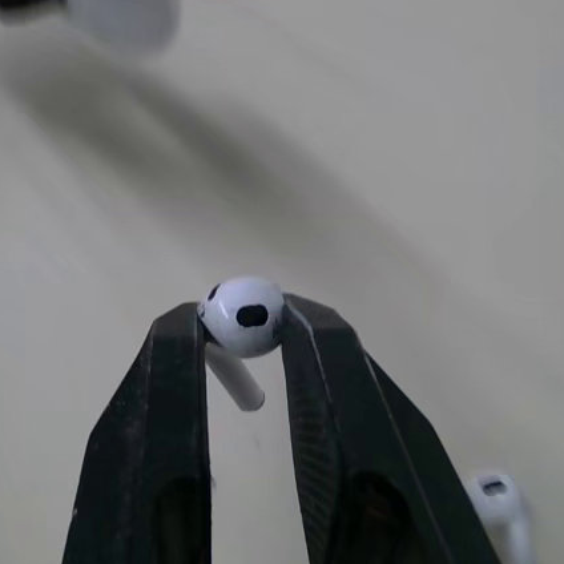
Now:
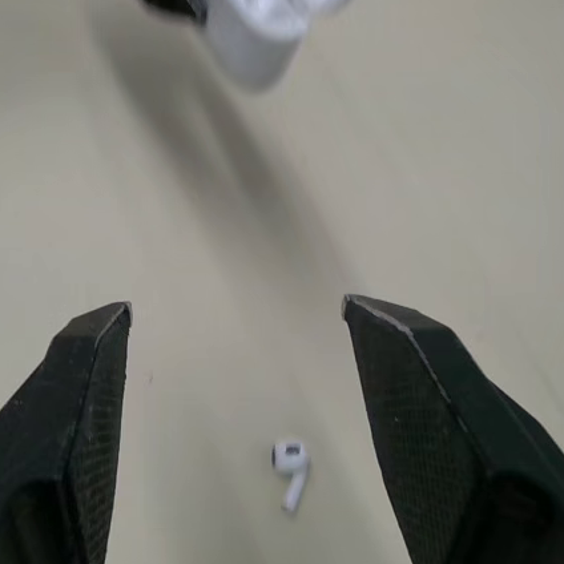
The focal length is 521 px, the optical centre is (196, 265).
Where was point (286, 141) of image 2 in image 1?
[321, 85]
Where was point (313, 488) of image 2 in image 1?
[529, 522]
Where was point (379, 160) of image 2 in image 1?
[445, 65]
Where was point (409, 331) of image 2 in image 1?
on the gripper
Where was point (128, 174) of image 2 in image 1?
[147, 188]
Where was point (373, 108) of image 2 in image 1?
[412, 11]
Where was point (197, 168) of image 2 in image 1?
[225, 152]
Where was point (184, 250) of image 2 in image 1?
[240, 252]
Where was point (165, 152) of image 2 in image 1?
[183, 148]
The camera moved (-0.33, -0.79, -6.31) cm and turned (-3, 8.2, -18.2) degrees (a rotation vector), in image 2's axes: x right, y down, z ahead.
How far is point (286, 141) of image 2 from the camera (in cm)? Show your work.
Match in image 1: (321, 85)
Lens distortion: small
Corrected for the turn = (321, 85) rotated by (3, -8.2, 18.2) degrees = (300, 97)
Disparity in y = 97 - 141 = -44 px
Pixels from centre = 97 - 265 = -168 px
Depth = (focal length * move down - pixels from centre * move ahead) / disparity = (521 * (-0.79) - (-168) * (-6.31)) / (-44) = (-411.59 - 1060.08) / (-44) = -1471.67 / (-44) = 33.4 cm
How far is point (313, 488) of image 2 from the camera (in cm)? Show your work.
Match in image 1: (529, 522)
Lens distortion: small
Corrected for the turn = (529, 522) rotated by (3, -8.2, 18.2) degrees = (345, 545)
Disparity in y = 545 - 488 = 57 px
Pixels from centre = 545 - 265 = 280 px
Depth = (focal length * move down - pixels from centre * move ahead) / disparity = (521 * (-0.79) - 280 * (-6.31)) / 57 = (-411.59 - (-1766.8)) / 57 = 1355.21 / 57 = 23.8 cm
